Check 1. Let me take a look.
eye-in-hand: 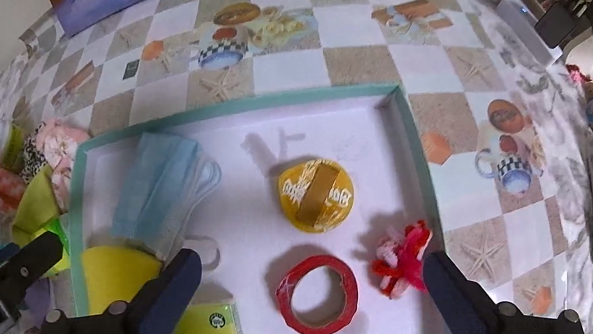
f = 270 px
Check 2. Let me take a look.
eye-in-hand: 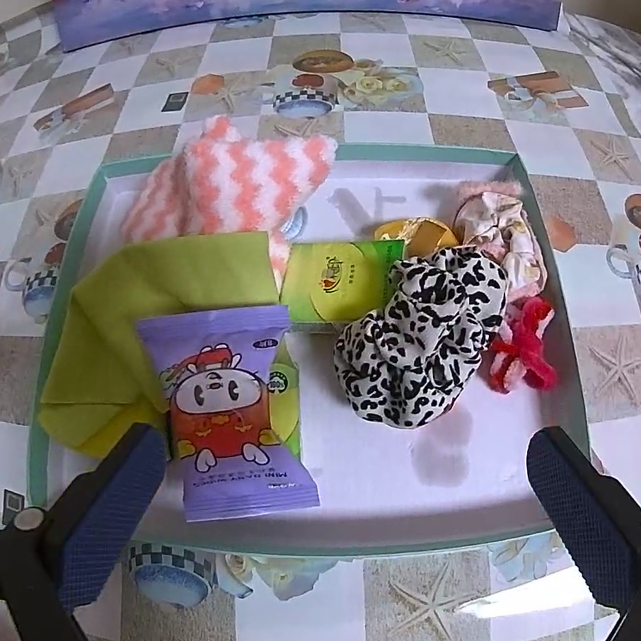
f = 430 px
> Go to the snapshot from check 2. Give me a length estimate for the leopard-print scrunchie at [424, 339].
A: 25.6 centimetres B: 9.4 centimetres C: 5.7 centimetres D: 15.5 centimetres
B
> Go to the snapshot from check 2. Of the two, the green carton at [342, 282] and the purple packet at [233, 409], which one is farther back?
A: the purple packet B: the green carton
B
